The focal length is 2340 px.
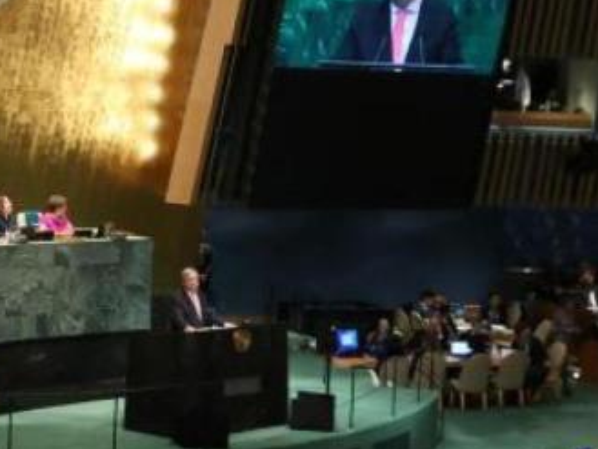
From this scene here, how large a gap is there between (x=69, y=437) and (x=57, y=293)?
1735 millimetres

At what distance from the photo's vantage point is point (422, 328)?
86.7 feet

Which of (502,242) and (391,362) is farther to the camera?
(502,242)

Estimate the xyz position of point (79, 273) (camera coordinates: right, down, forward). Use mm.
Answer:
(-2058, 460, 21836)

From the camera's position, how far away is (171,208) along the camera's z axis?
2745 centimetres

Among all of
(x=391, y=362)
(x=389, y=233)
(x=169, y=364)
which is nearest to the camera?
(x=169, y=364)

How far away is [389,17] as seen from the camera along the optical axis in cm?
2586

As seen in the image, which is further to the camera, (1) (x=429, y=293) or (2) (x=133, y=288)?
(1) (x=429, y=293)

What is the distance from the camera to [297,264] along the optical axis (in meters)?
30.2

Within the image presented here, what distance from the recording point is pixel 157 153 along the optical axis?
27.0 meters

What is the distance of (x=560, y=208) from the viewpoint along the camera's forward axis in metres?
30.3

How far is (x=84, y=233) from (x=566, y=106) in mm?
9139

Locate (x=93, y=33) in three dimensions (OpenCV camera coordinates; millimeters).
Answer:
(-2277, -2116, 25849)

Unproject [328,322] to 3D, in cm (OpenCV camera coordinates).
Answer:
(34, 115, 2755)

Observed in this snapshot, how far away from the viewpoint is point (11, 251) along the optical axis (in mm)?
21094

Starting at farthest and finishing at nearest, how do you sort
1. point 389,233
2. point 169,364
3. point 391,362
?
point 389,233 > point 391,362 > point 169,364

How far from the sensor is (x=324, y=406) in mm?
21450

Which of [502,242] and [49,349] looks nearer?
[49,349]

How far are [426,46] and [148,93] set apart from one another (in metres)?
3.24

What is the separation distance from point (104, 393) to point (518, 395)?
7.95 meters

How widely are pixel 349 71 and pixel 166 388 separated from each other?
6413 mm

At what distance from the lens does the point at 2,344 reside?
21116 millimetres

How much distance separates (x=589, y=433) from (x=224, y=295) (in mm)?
5748
